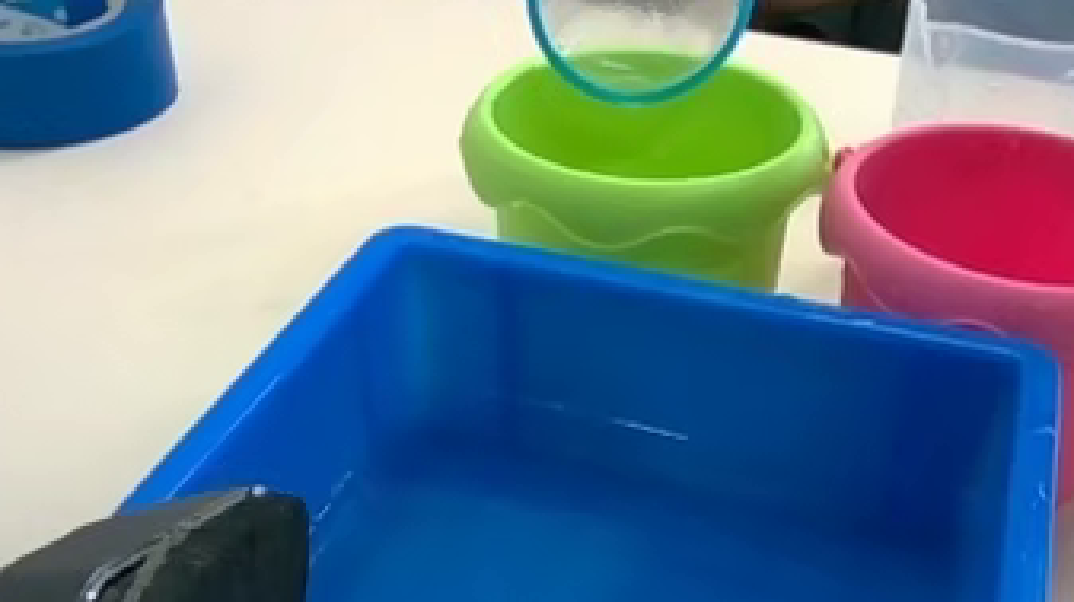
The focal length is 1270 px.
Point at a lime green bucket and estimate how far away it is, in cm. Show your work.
Location: (683, 186)
Edge pixels: (465, 123), (815, 191)
Size in pixels = sqrt((815 - 465)**2 + (191 - 123)**2) = 357 px
Real size ~ 10.4 cm
Depth = focal length * real size / size in pixels = 1270 * 10.4 / 357 = 37.0 cm
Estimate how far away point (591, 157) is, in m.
0.42
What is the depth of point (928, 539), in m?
0.34
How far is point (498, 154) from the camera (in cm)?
36.0
